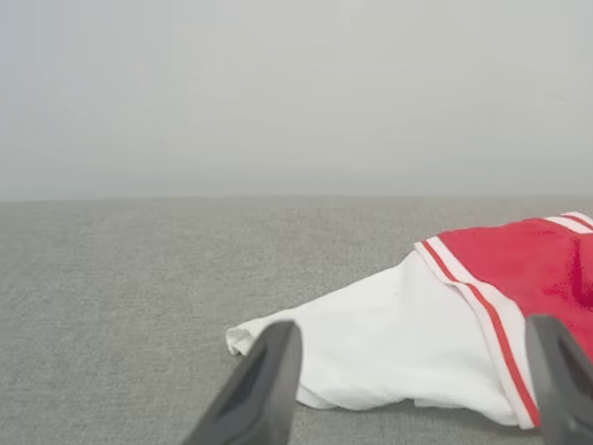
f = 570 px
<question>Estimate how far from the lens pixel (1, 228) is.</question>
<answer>41.9 cm.</answer>
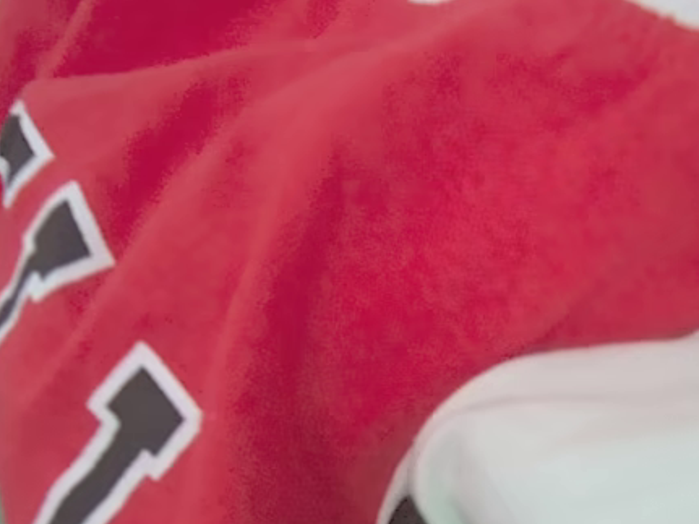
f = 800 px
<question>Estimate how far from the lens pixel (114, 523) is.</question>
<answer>11.9 cm.</answer>
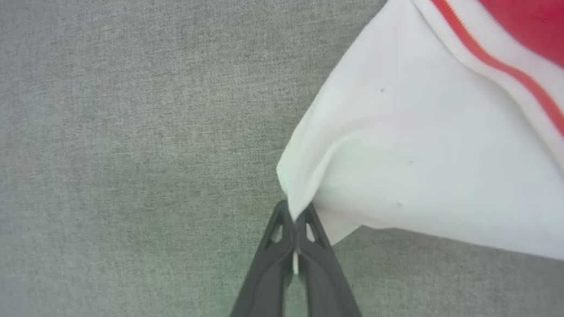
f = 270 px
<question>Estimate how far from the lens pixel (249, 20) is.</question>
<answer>14.8 cm.</answer>
